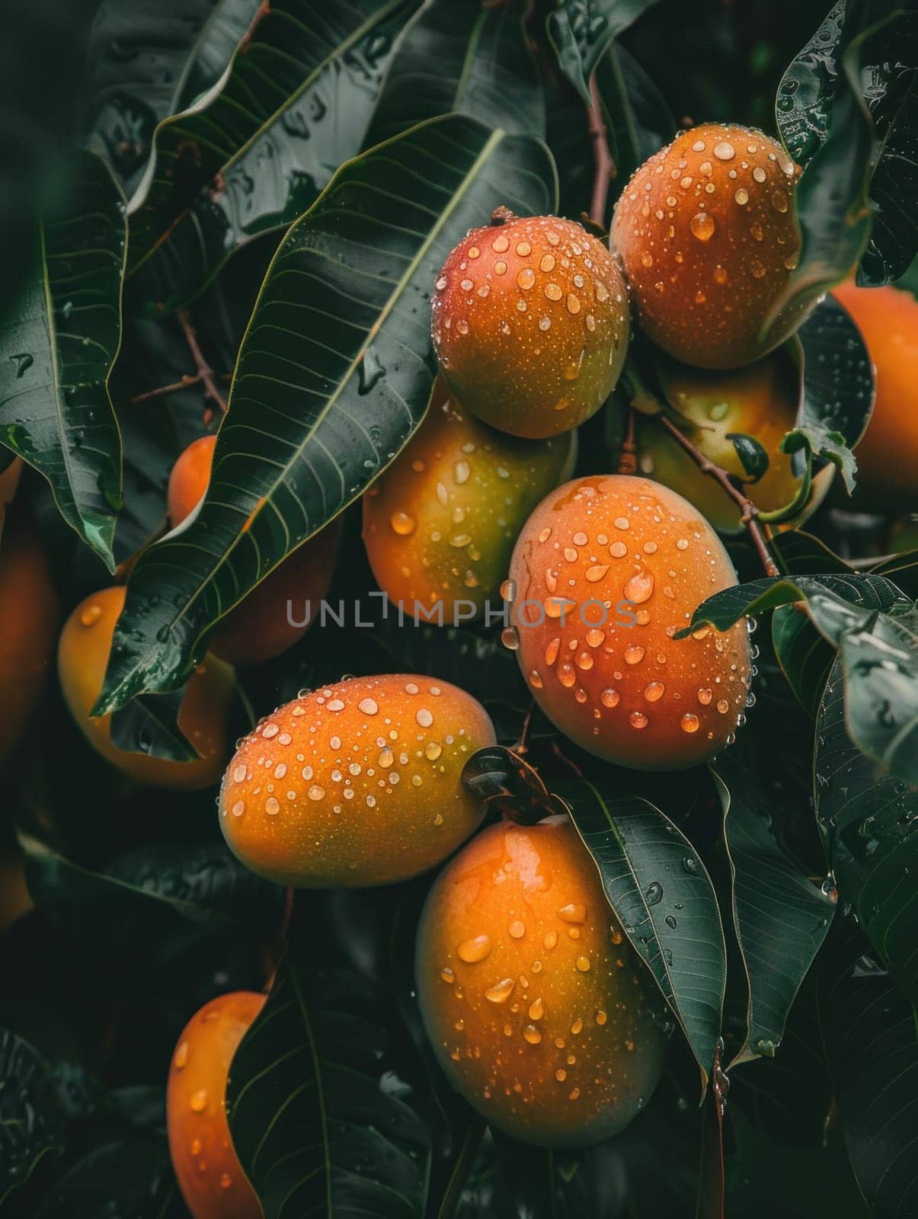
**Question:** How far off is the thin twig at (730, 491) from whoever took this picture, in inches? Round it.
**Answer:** Estimated at 17 inches.

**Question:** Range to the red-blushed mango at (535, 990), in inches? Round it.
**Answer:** Roughly 16 inches from the viewpoint.

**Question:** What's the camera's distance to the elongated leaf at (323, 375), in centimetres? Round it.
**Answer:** Its depth is about 45 centimetres.

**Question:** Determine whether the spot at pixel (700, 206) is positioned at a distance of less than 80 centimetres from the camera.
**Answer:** yes

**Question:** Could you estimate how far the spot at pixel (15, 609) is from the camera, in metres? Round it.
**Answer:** It's 0.52 metres away.

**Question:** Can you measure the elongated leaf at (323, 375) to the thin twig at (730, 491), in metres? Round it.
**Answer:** The distance is about 0.13 metres.

